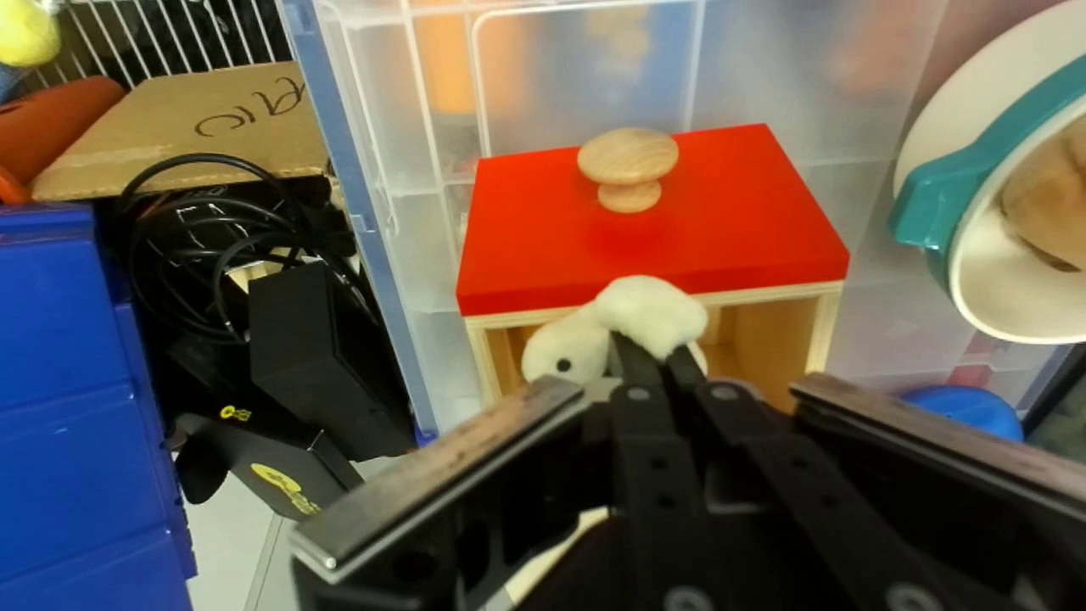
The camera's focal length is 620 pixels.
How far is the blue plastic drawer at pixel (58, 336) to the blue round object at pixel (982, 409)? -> 53.6 centimetres
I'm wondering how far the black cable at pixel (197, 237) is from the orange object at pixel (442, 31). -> 29.2 centimetres
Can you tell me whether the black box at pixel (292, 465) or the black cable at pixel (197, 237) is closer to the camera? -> the black cable
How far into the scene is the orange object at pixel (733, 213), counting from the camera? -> 20.1 centimetres
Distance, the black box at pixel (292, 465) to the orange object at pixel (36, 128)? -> 33.6 centimetres
